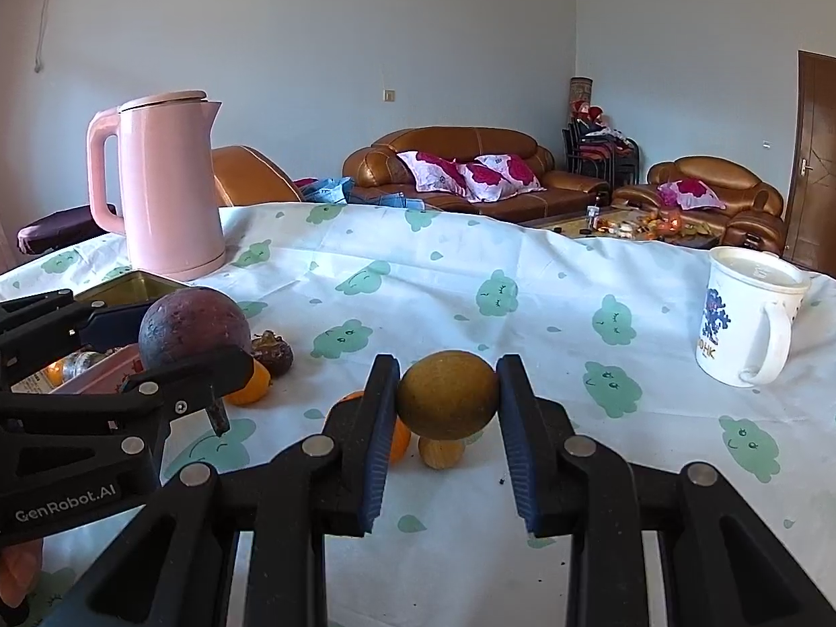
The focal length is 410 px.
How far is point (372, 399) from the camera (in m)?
0.09
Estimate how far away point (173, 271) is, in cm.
42.4
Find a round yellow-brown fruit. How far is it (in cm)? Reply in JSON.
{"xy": [448, 392], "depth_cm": 10.6}
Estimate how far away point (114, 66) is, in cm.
161.6
